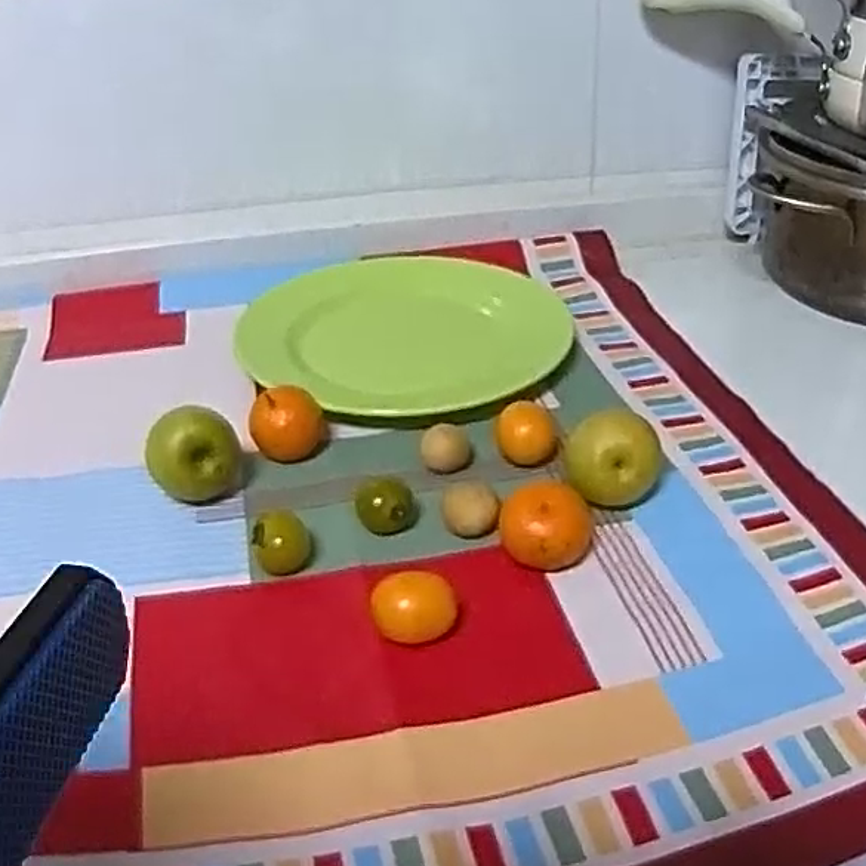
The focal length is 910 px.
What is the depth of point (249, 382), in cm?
56.2
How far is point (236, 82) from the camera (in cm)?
64.6
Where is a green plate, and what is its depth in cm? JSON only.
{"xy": [403, 338], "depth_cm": 60.8}
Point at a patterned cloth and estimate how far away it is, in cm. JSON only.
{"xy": [345, 715], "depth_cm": 32.6}
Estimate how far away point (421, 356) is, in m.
0.584
